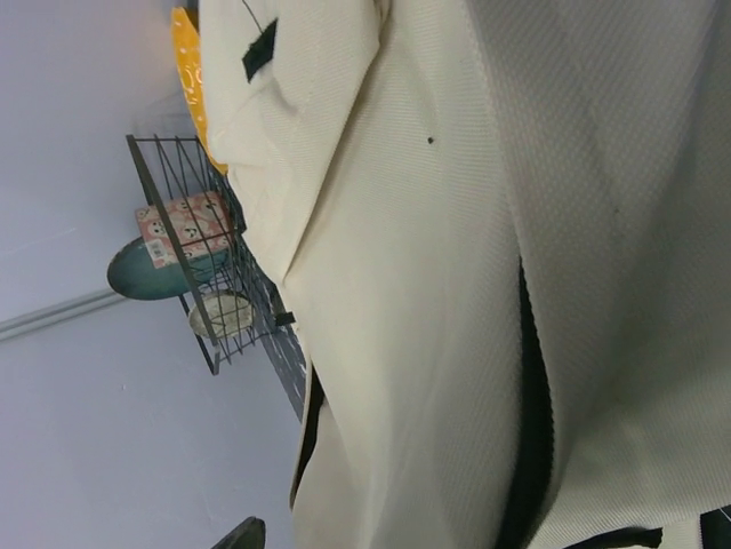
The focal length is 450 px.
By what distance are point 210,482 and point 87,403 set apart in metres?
0.268

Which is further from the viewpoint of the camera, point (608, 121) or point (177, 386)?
point (177, 386)

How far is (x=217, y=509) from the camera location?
833 mm

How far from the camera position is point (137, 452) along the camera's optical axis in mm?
815

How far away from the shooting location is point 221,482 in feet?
2.759

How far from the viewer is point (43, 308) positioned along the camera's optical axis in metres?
0.818

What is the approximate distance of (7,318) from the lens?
0.801 metres

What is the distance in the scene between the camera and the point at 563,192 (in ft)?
0.272

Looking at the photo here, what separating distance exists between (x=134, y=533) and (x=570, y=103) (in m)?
0.979

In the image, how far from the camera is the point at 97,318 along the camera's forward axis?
2.741 feet

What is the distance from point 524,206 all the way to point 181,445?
2.964ft

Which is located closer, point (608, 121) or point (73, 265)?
point (608, 121)

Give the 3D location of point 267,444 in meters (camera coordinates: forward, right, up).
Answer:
(0.871, -0.200, -0.322)

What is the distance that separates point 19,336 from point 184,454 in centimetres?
36.5

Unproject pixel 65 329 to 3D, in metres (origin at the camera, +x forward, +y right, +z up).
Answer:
(0.820, -0.564, -0.094)

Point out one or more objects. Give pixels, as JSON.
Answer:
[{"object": "bag", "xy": [434, 287]}]

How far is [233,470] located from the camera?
0.849 m
